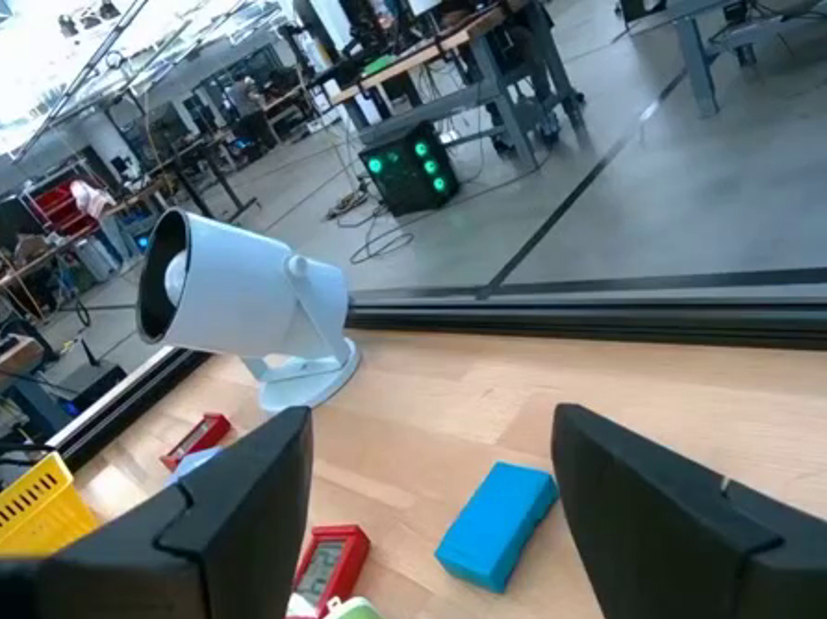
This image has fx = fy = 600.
What offset, measured in the gripper's frame, separates the fingertips from the red clock at (338, 547)?
1. left 3.6 centimetres, down 17.3 centimetres, forward 17.4 centimetres
2. left 3.6 centimetres, up 17.3 centimetres, forward 17.4 centimetres
3. right 3.6 centimetres, up 17.3 centimetres, forward 17.4 centimetres
4. right 3.6 centimetres, down 17.3 centimetres, forward 17.4 centimetres
Answer:
1
